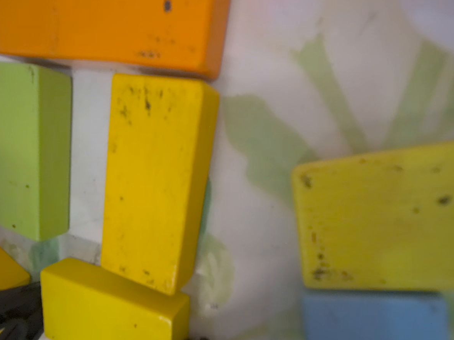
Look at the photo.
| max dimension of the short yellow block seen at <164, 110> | 5.9 centimetres |
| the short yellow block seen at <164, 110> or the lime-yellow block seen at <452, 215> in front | The lime-yellow block |
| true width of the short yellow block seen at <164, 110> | 3.2 centimetres |
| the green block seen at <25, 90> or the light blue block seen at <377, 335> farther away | The green block |
